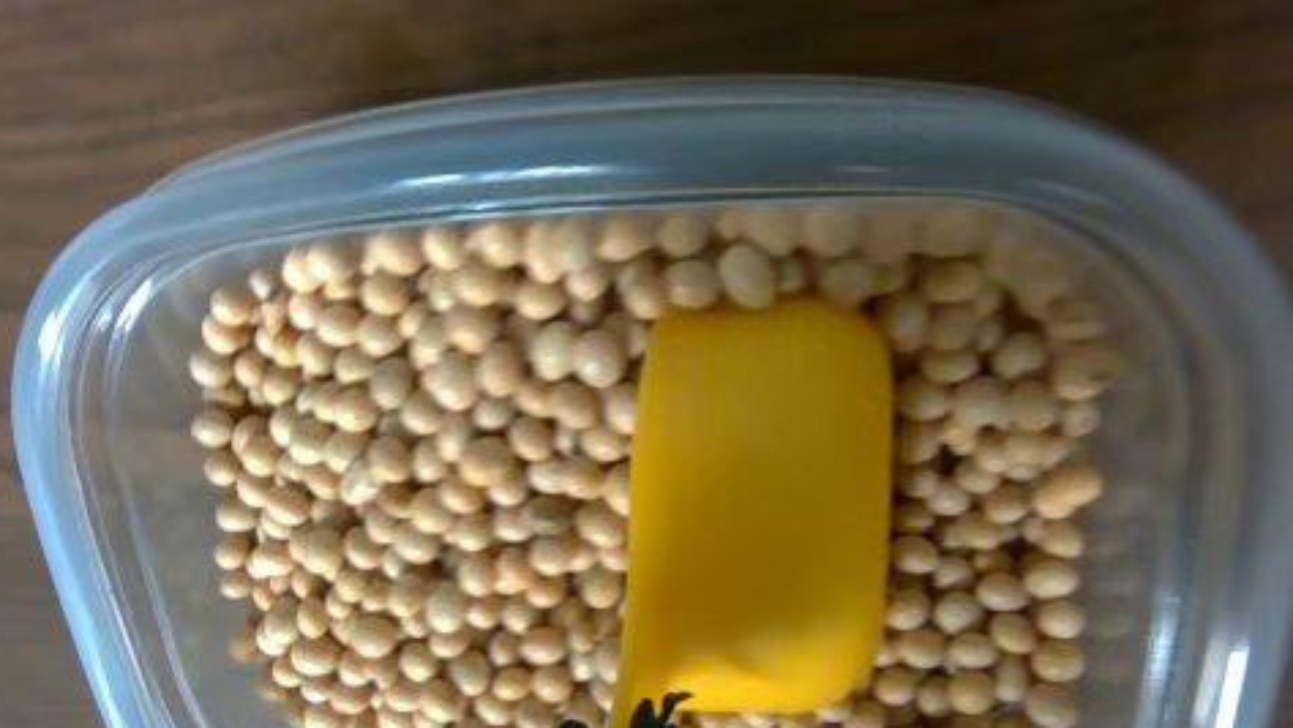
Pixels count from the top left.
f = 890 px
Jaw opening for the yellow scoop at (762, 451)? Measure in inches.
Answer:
1.3
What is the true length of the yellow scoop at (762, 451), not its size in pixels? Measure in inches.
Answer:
2.1
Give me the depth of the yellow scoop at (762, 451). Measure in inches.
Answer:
4.5
